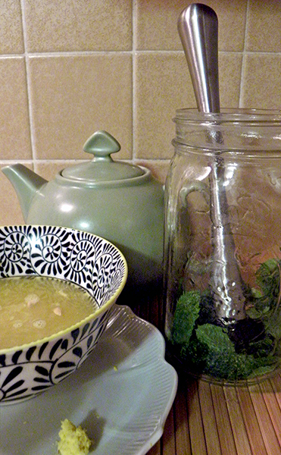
In this picture, how far from the camera is the teapot body? Roughly is fine. -> 48 cm.
How much further from the lens than the metal muddler @ (x=219, y=210) is the teapot lid @ (x=101, y=161)? Roughly is fine. -> 8 cm.
Find the distance between the teapot lid knob and the camera. Roughly is fine. -> 51 cm.
Depth of the spot at (x=90, y=271) from the viewer? Roughly is fine. -> 46 cm.
distance camera the spot at (x=145, y=253)
Roughly is fine. -> 49 cm.
